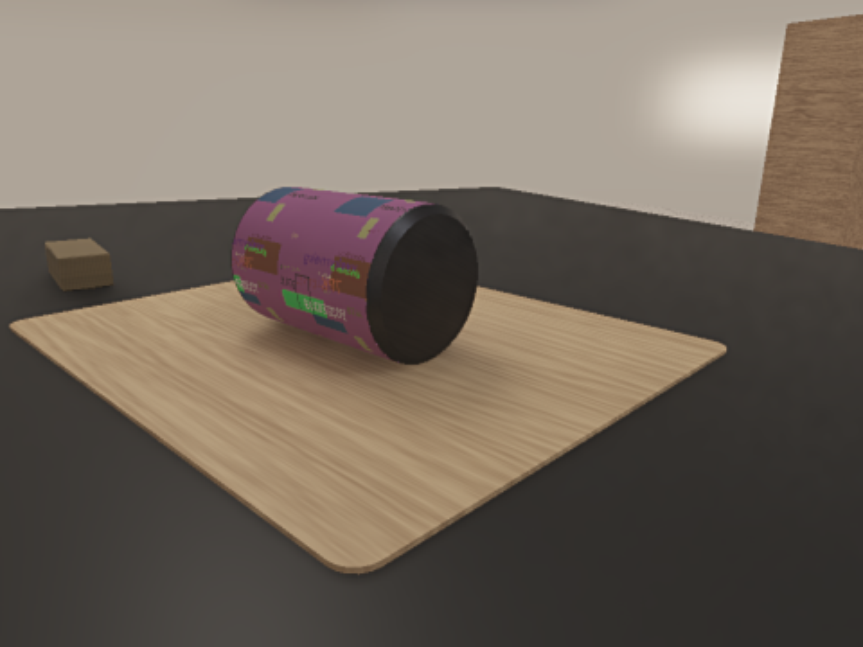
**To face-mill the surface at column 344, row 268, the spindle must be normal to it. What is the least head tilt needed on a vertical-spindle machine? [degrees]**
72

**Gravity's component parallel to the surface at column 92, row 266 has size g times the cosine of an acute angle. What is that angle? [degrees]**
0

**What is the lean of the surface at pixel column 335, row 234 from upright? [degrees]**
39

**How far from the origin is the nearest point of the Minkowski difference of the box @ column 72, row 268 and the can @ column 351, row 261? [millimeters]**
150

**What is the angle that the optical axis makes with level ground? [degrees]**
17

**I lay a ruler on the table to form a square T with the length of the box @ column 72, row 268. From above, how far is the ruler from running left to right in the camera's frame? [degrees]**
36

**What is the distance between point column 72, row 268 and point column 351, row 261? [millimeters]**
253

